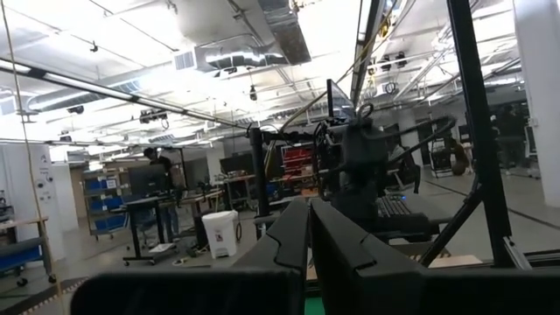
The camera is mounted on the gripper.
Question: What distance separates the spot at pixel column 99, row 38 from the camera in m?
Answer: 3.19 m

Question: Is it the spot at pixel column 227, row 55 or the spot at pixel column 73, row 166 that's closer to the camera?
Answer: the spot at pixel column 227, row 55

Question: Which is nearer to us in this shot, the spot at pixel column 138, row 262 or the spot at pixel column 301, row 208?
Answer: the spot at pixel column 301, row 208

